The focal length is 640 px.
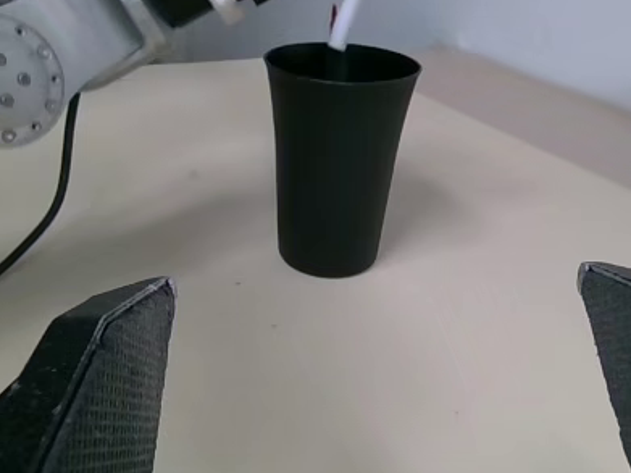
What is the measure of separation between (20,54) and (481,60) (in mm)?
709

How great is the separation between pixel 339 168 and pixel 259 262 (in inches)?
3.24

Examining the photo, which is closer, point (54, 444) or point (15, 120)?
point (54, 444)

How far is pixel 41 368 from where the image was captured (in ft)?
0.221

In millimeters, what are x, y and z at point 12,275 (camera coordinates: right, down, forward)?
(-168, 21, 351)

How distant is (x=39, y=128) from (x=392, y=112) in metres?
0.171

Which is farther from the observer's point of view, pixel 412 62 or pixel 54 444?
pixel 412 62

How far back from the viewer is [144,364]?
86 mm

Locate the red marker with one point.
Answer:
[333, 20]

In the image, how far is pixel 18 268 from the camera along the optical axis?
35.6 centimetres

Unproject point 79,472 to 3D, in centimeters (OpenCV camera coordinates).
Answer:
(-2.4, 2.4, 6.3)

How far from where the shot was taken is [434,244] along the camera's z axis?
1.343 ft

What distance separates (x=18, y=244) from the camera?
37.5 centimetres

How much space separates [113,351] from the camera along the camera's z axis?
0.245 feet

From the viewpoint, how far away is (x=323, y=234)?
357mm

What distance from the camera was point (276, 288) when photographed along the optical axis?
356 millimetres
